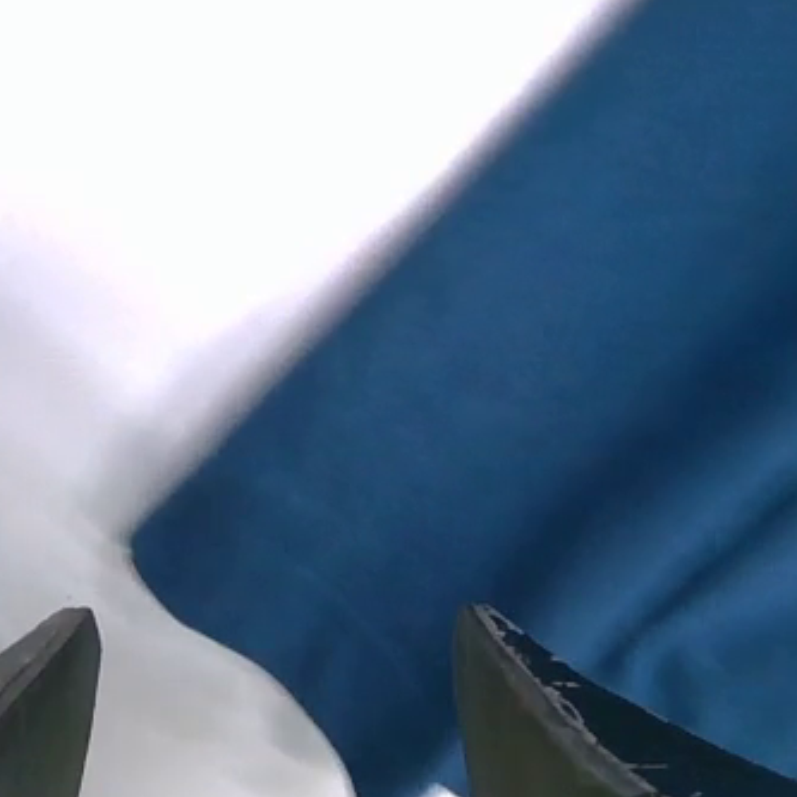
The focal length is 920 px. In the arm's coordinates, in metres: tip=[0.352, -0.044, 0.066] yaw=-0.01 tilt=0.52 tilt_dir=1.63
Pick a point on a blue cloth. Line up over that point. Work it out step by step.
Blue cloth: pixel (688, 400)
Where the gripper would land: (275, 514)
Offset right in the picture ≈ 0.081 m
Offset up in the picture ≈ 0.026 m
Picture right, in the arm's axes = (cos(yaw), sin(yaw)) = (cos(-0.01), sin(-0.01)) = (1.000, -0.010)
Picture up, in the arm's axes = (-sin(yaw), cos(yaw)) = (0.010, 1.000)
Move = offset right × picture right + offset up × picture up = 0.081 × (1.000, -0.010) + 0.026 × (0.010, 1.000) = (0.081, 0.025) m
New position = tip + move = (0.352, -0.044) + (0.081, 0.025) = (0.433, -0.019) m
Length of the move = √(0.081² + 0.025²) = 0.085 m
Lined up to begin with (within 0.02 m)? 0.085 ≥ 0.02, so no
